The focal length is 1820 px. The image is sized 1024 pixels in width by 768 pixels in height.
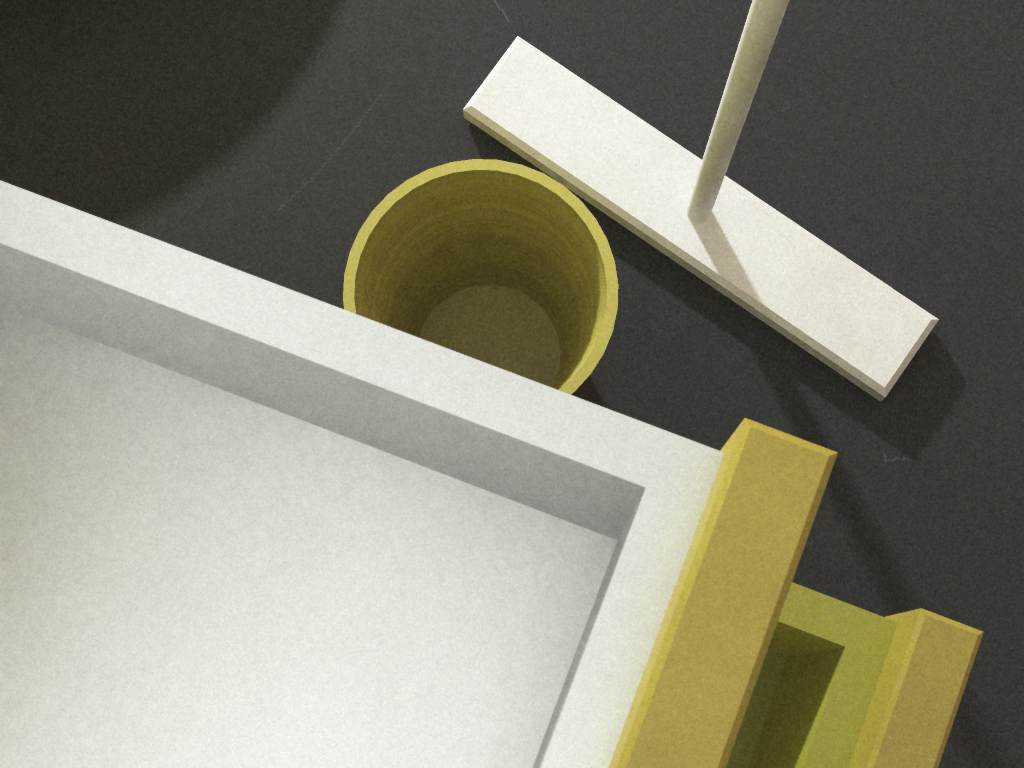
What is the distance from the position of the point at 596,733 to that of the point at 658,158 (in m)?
0.359

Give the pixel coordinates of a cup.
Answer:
[489, 270]

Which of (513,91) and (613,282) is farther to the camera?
(513,91)

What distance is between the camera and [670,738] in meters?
0.214

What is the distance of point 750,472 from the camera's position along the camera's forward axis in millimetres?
220

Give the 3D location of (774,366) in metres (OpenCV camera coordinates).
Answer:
(0.082, -0.005, 0.572)

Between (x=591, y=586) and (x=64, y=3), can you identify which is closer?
(x=591, y=586)

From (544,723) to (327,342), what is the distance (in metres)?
0.099

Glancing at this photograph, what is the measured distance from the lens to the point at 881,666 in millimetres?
348

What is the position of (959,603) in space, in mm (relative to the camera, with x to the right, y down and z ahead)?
(137, 67, 558)

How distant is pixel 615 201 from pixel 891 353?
97mm

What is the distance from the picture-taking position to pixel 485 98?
0.575m

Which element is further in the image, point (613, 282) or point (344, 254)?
point (344, 254)

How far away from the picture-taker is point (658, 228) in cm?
56.7

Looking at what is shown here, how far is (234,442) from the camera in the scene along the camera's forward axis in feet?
1.052

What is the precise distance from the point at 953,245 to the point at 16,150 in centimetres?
30.2

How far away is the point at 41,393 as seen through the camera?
0.322 meters

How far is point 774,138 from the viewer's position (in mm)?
584
